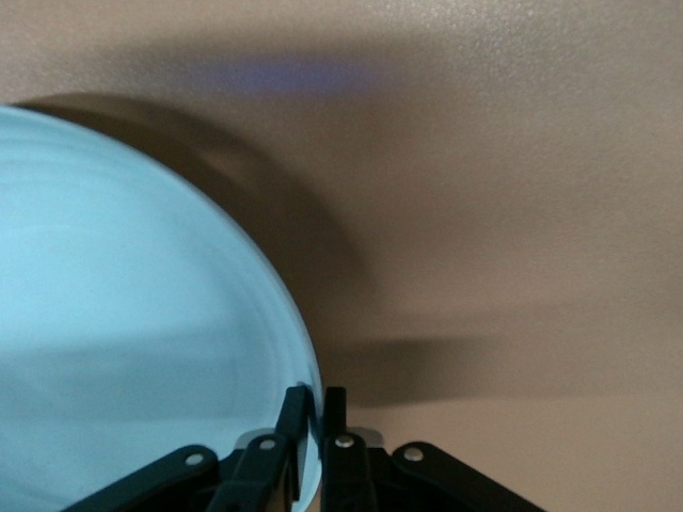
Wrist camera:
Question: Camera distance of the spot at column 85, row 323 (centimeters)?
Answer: About 16.1cm.

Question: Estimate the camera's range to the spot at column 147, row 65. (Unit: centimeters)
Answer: Approximately 12.4cm.

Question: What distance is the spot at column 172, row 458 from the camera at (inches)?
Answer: I'd estimate 4.3in.

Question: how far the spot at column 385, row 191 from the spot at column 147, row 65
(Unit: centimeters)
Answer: Estimated: 8.3cm.

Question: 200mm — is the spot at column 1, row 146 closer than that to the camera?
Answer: Yes

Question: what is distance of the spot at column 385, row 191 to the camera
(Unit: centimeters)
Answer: About 13.7cm.

